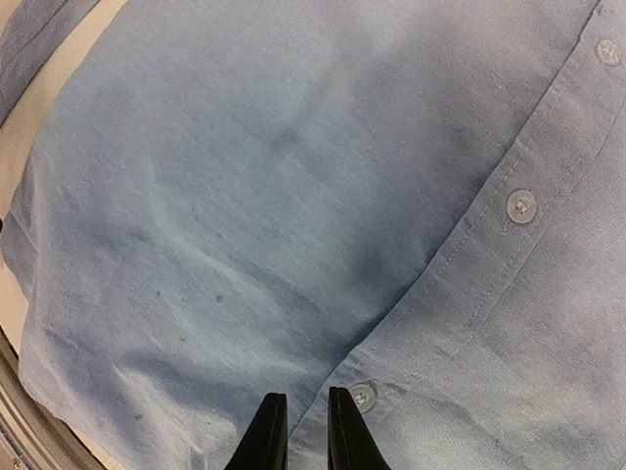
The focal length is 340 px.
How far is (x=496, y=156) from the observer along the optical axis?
0.337ft

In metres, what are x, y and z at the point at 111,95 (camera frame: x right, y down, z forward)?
(-0.096, -0.069, 0.137)

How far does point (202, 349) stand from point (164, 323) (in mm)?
21

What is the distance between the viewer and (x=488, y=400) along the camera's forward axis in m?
0.103

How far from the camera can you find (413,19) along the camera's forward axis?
10.7 cm

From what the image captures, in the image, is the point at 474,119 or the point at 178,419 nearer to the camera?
the point at 474,119

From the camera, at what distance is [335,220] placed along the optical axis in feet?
0.379

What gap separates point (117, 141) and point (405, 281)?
0.451 feet

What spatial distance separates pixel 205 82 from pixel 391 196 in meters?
0.087

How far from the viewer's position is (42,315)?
0.150m

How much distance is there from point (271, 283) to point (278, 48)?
3.58 inches

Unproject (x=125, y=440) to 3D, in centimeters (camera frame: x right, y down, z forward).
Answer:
(-9.7, 11.0, 14.0)

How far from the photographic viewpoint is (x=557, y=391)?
9.7 centimetres

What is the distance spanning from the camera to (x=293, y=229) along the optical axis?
0.119 metres

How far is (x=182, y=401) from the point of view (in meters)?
0.132

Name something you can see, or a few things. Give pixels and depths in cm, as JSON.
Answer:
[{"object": "button placket", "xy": [509, 245], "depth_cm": 10.2}]

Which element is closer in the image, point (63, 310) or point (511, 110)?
point (511, 110)
